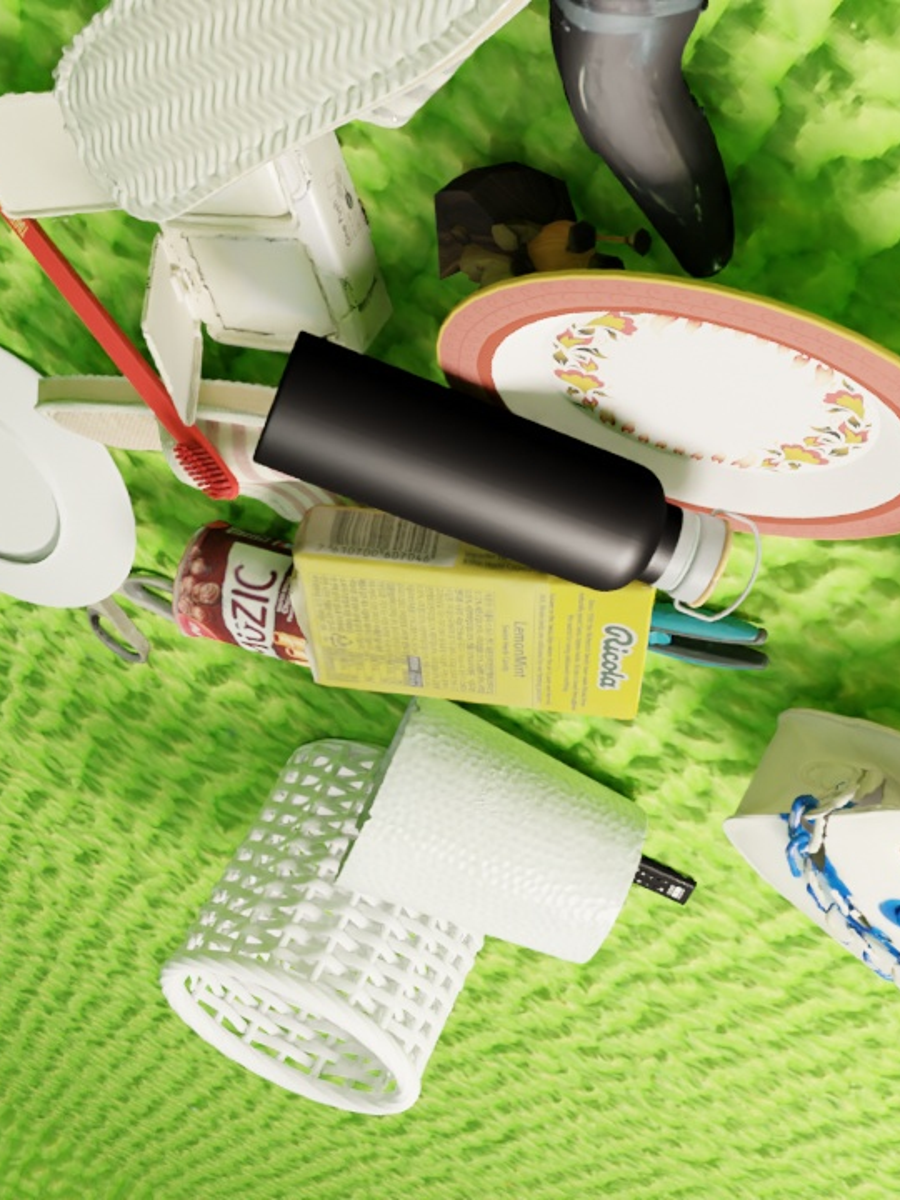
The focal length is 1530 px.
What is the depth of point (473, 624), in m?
0.758
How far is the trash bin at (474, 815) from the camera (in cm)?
95.0
